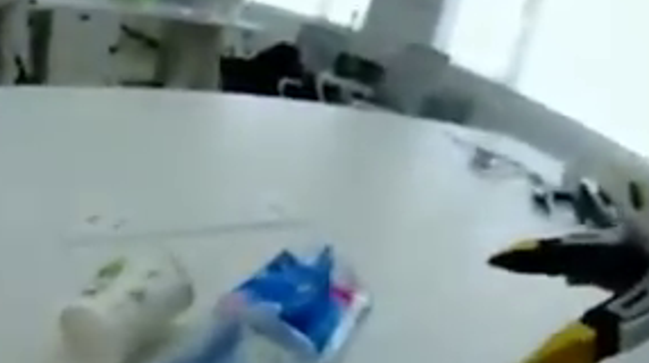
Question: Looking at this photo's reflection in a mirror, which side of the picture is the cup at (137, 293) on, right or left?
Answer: right

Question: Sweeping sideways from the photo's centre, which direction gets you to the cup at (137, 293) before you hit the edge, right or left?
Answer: left

